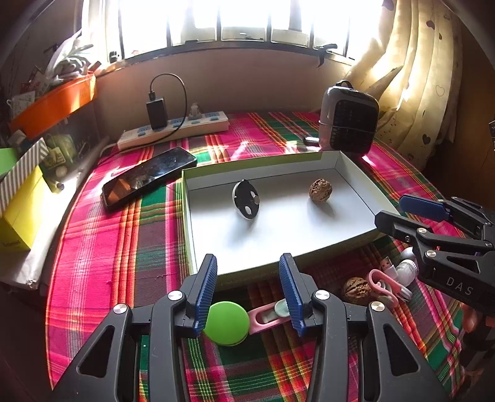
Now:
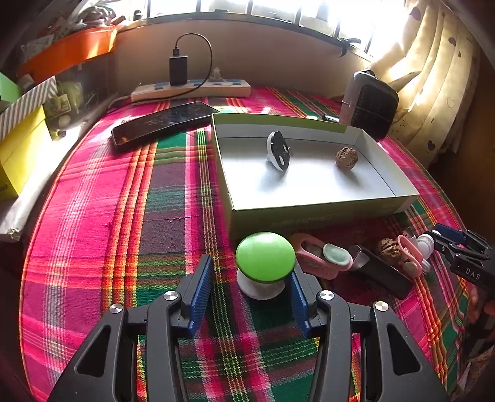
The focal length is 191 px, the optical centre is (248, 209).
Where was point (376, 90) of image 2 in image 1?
[352, 104]
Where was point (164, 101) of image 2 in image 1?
[148, 147]
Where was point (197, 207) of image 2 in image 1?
[175, 265]
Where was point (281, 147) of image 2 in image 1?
[247, 197]
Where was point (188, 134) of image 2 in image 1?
[167, 187]
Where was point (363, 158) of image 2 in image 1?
[342, 182]
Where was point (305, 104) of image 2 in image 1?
[286, 126]
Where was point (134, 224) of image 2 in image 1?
[128, 281]
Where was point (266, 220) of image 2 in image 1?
[226, 279]
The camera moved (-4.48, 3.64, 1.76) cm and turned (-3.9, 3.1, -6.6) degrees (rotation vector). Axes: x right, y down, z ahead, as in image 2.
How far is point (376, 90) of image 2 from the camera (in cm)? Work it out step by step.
Match in image 1: (352, 104)
Lens distortion: too large to triangulate
Depth ≈ 23.4 cm
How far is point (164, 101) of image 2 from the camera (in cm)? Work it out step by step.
Match in image 1: (148, 147)
Lens distortion: too large to triangulate
Depth ≈ 31.3 cm
